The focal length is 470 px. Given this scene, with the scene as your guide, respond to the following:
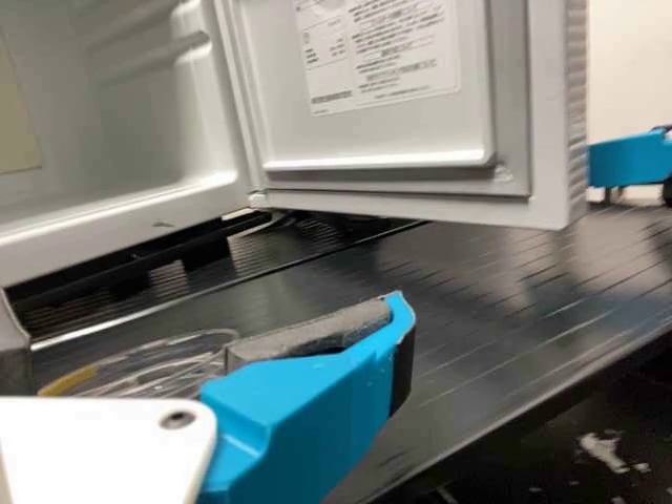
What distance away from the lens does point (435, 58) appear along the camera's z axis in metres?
0.298

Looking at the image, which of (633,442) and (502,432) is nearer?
(502,432)

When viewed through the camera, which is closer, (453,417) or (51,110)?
(453,417)

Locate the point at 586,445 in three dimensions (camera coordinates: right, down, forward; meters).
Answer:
(0.197, 0.152, 0.367)

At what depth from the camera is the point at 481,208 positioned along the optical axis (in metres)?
0.308

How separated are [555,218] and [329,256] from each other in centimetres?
21.3

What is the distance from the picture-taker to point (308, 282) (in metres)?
0.379

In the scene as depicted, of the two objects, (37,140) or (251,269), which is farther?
(37,140)

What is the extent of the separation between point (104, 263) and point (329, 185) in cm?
21.9

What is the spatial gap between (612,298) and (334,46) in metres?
0.261

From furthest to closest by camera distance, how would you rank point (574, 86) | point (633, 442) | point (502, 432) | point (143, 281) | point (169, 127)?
point (169, 127)
point (143, 281)
point (633, 442)
point (574, 86)
point (502, 432)

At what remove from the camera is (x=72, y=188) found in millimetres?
690

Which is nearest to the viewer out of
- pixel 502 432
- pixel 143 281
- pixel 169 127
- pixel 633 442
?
pixel 502 432

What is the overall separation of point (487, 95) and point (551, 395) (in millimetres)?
169

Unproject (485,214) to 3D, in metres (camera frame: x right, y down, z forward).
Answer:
(0.099, -0.022, 0.306)

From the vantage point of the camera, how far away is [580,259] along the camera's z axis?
330 mm

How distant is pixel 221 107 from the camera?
0.517 metres

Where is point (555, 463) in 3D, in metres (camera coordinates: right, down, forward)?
(0.168, 0.161, 0.356)

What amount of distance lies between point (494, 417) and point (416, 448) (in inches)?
1.40

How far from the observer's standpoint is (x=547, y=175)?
0.878 feet

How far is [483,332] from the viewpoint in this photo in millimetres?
255

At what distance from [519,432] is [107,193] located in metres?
0.685

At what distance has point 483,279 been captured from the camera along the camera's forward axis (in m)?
0.324
